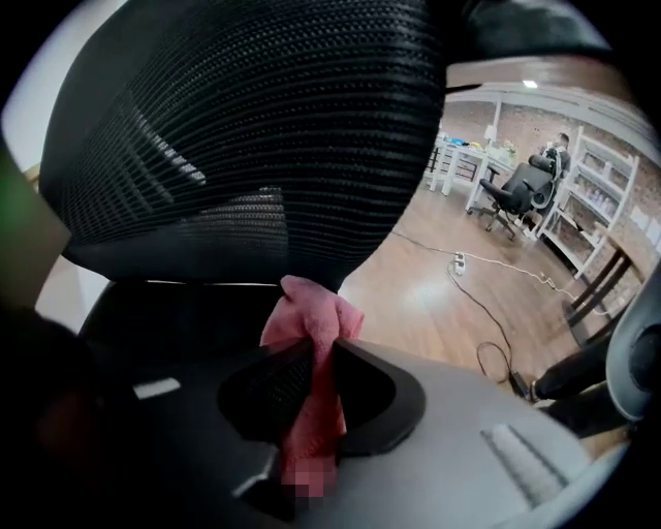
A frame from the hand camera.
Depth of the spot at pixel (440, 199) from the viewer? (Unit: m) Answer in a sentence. Measured from the camera, the spot at pixel (440, 199) is 1.759 m away.
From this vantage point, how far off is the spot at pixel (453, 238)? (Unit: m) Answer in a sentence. The distance from the camera to the spot at pixel (453, 238) is 1.084 m.
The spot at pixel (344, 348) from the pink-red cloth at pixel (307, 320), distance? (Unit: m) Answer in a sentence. A straight line from the spot at pixel (344, 348) to the pink-red cloth at pixel (307, 320) would be 0.032 m long.
